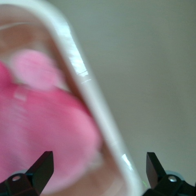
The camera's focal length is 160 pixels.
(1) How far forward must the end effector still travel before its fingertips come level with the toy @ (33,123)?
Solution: Around 6.2 centimetres to go.
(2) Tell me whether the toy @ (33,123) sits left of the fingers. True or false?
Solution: True
